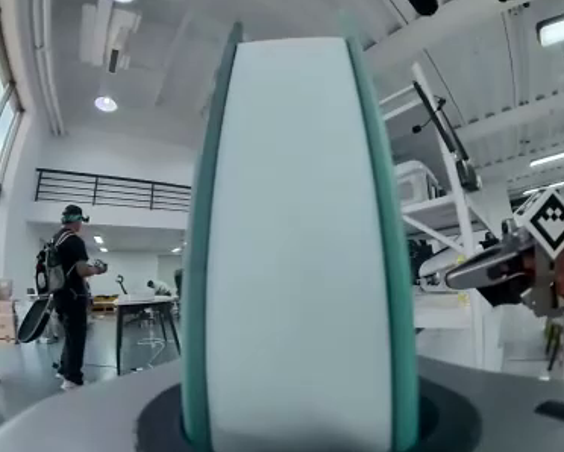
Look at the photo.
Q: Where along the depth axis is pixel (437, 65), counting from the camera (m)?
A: Approx. 1.6 m
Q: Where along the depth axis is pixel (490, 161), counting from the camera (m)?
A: Approx. 3.5 m
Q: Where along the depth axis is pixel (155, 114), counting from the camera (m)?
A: Approx. 5.7 m
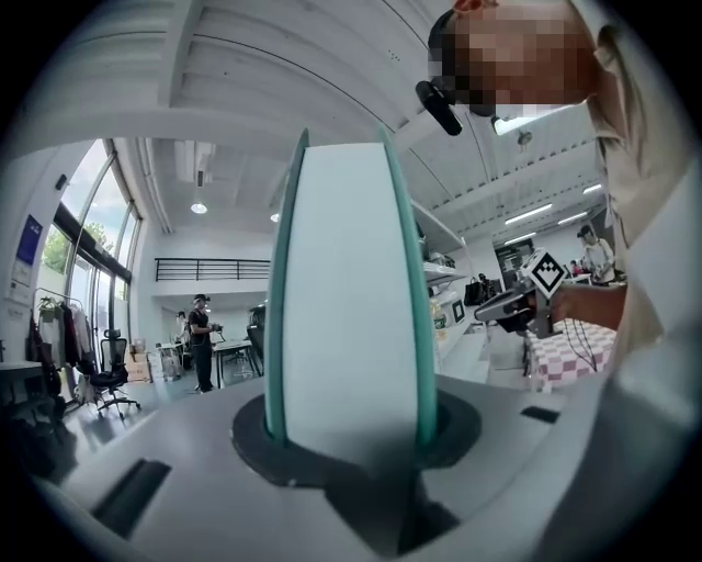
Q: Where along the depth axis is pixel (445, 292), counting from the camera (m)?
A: Approx. 1.2 m
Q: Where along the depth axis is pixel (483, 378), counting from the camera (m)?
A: Approx. 1.5 m
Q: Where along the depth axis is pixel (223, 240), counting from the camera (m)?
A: Approx. 5.6 m
